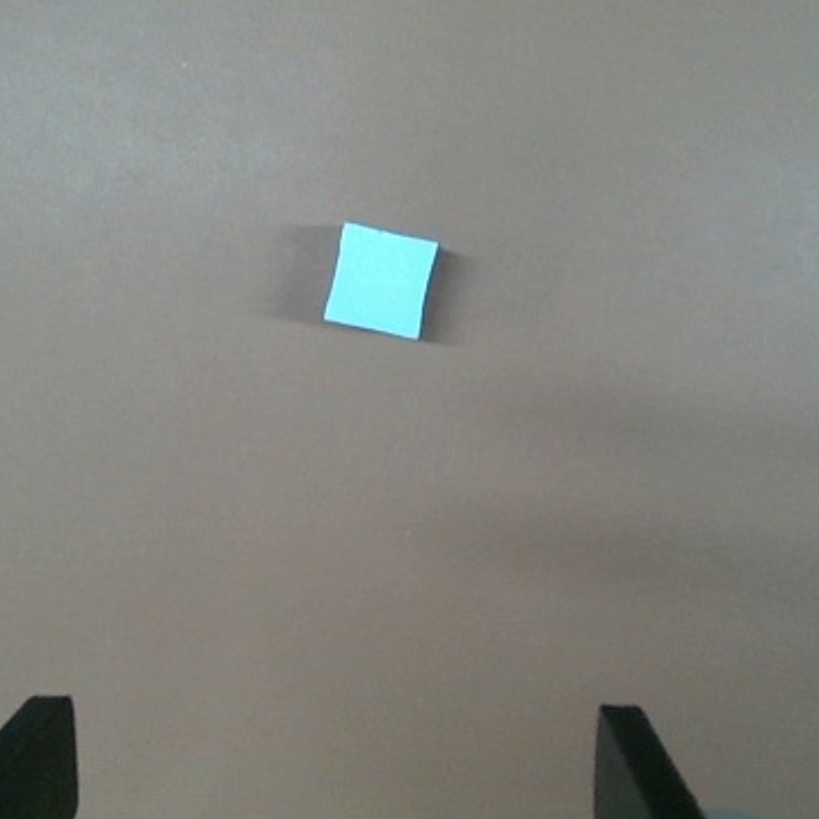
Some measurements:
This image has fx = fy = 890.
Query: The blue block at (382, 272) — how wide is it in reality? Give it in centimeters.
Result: Somewhere near 5.6 centimeters.
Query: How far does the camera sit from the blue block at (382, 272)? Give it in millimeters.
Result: I'd estimate 541 millimeters.
